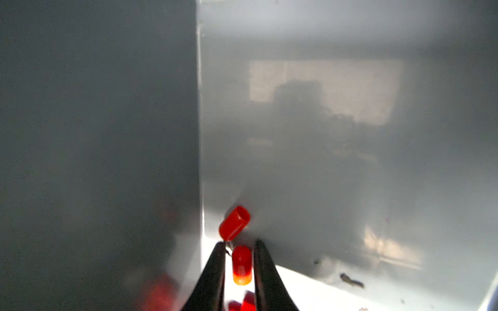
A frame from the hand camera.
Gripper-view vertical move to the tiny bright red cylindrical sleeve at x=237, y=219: Up
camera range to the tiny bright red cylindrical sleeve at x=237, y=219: 9.1 cm
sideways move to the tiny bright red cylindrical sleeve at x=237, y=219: Left: 0.3 cm
